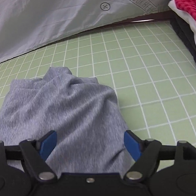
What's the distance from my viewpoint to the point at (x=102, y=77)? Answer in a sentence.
The point at (x=102, y=77) appears at a camera distance of 31.8 centimeters.

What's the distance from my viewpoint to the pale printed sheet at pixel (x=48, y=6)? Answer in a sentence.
The pale printed sheet at pixel (x=48, y=6) appears at a camera distance of 39.0 centimeters.

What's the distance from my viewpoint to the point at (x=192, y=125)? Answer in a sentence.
The point at (x=192, y=125) appears at a camera distance of 20.7 centimeters.

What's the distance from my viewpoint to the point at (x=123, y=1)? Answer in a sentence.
The point at (x=123, y=1) appears at a camera distance of 37.0 centimeters.

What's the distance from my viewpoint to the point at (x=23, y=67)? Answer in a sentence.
The point at (x=23, y=67) appears at a camera distance of 42.0 centimeters.

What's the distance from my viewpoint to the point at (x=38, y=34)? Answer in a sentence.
The point at (x=38, y=34) appears at a camera distance of 45.3 centimeters.

